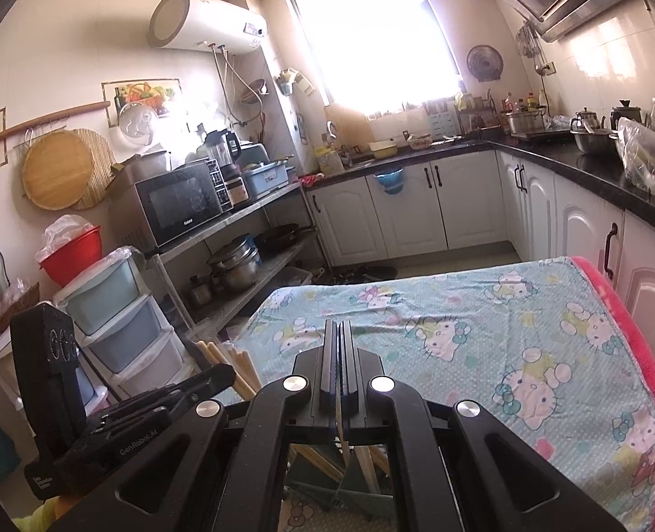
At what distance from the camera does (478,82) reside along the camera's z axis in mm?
1484

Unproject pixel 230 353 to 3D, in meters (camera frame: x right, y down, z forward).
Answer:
(-0.096, 0.086, 0.254)

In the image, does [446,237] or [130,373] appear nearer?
[130,373]

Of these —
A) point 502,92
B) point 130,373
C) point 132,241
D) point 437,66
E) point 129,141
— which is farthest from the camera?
point 437,66

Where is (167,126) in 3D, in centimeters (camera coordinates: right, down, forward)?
(-93.4, -80.2, 125.9)

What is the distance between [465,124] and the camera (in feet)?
5.319

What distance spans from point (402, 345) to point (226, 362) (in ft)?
1.041

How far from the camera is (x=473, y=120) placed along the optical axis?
156.9cm

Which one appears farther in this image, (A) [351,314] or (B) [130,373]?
(B) [130,373]

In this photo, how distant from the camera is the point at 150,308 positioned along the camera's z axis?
0.844 metres

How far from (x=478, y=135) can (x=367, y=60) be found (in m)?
1.096

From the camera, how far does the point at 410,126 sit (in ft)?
6.115

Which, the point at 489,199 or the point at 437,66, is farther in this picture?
the point at 437,66

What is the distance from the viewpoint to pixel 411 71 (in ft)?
5.643

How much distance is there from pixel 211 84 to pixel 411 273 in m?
1.960

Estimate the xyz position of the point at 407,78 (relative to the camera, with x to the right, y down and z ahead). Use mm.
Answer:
(621, -1485, 1759)

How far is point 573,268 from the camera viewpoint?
1.297 feet

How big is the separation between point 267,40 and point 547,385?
263.0 centimetres

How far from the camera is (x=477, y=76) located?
145.5 centimetres

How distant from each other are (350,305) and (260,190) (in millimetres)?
1133

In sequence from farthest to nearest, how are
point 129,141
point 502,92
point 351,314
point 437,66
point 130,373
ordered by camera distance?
point 437,66 > point 502,92 > point 129,141 > point 130,373 > point 351,314

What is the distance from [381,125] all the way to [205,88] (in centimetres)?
136.7

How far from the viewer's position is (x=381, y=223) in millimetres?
1750
